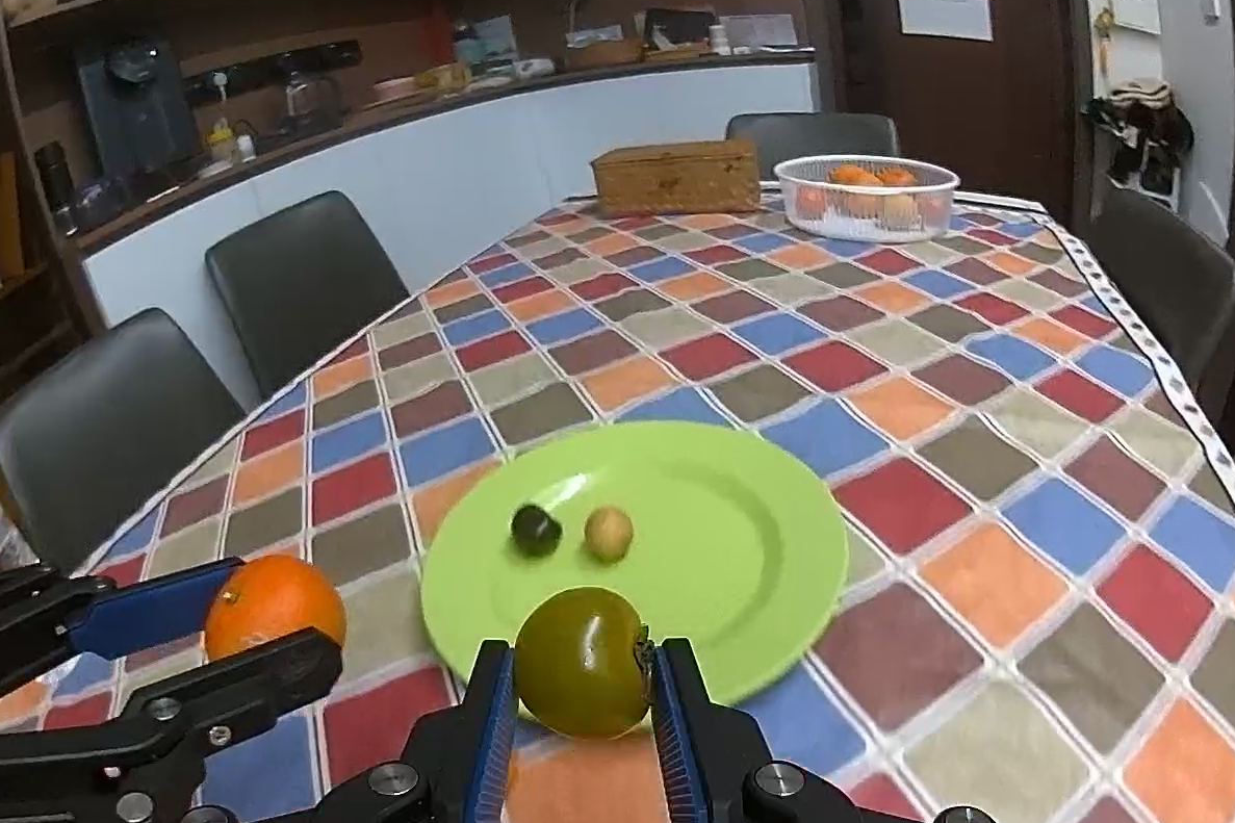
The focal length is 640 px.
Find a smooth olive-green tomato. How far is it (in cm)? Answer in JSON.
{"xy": [582, 662], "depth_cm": 11.2}
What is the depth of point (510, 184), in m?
1.777
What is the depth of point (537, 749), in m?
0.259
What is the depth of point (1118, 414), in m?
0.362
